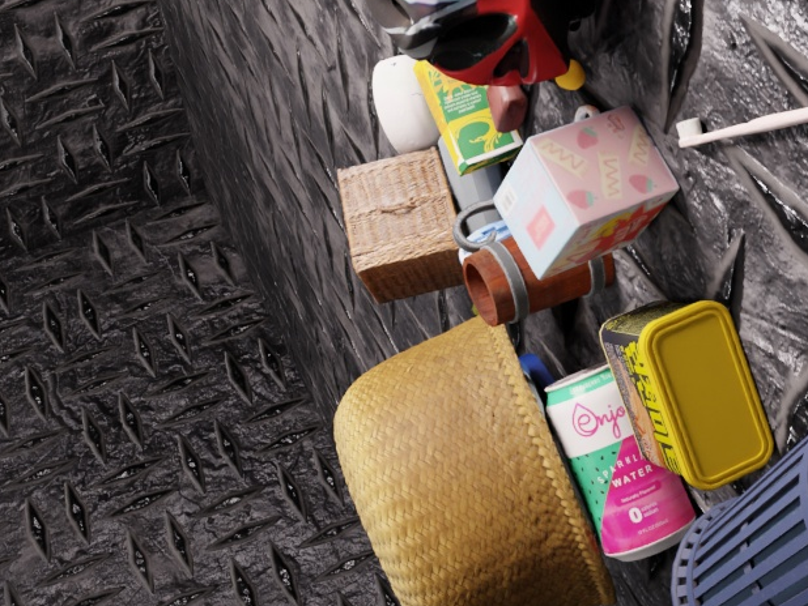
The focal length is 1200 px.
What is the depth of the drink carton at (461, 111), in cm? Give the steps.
Edge pixels: (422, 60), (477, 170)
Real span ≈ 11.6 cm
Span in pixels = sqrt((477 - 422)^2 + (170 - 60)^2) = 123 px
Distance from the camera = focal length * real span / span in pixels = 1200 * 11.6 / 123 = 113.2 cm
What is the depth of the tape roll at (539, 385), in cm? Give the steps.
Edge pixels: (518, 355), (546, 408)
Real span ≈ 6.7 cm
Span in pixels = sqrt((546 - 518)^2 + (408 - 355)^2) = 60 px
Distance from the camera = focal length * real span / span in pixels = 1200 * 6.7 / 60 = 134.0 cm
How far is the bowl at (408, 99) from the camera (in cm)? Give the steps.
Edge pixels: (385, 59), (416, 151)
Real span ≈ 10.1 cm
Span in pixels = sqrt((416 - 385)^2 + (151 - 59)^2) = 97 px
Distance from the camera = focal length * real span / span in pixels = 1200 * 10.1 / 97 = 124.9 cm
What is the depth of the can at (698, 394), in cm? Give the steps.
Edge pixels: (657, 302), (724, 485)
Real span ≈ 14.9 cm
Span in pixels = sqrt((724 - 657)^2 + (485 - 302)^2) = 195 px
Distance from the camera = focal length * real span / span in pixels = 1200 * 14.9 / 195 = 91.7 cm
